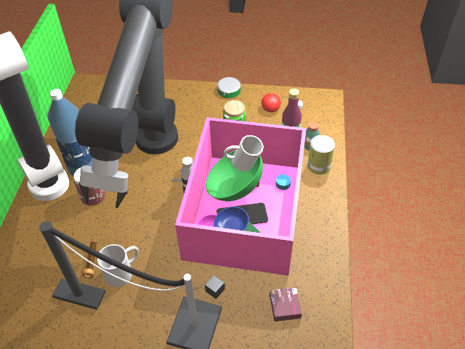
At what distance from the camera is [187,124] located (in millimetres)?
1812

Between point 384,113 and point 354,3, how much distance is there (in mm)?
1082

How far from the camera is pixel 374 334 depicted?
206.1 centimetres

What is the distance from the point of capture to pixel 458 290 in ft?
7.15

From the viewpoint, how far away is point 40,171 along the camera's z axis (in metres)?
1.52

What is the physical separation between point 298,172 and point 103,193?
59.5cm

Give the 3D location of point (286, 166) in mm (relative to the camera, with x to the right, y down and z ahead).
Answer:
(173, -24, 1677)

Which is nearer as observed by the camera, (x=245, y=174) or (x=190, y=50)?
(x=245, y=174)

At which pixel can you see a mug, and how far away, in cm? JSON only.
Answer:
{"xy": [118, 256], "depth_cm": 142.8}

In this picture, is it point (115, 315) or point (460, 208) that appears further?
point (460, 208)

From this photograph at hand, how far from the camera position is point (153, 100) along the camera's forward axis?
1606 millimetres

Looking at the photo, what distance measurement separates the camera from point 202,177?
157.7 centimetres

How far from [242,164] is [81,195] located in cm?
48.5

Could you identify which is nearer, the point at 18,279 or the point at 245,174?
the point at 18,279

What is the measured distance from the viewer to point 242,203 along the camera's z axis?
5.194ft

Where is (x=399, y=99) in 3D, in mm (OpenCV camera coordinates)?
(935, -422, 2948)

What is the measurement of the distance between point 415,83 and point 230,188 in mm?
1892

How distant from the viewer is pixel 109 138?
1248 mm
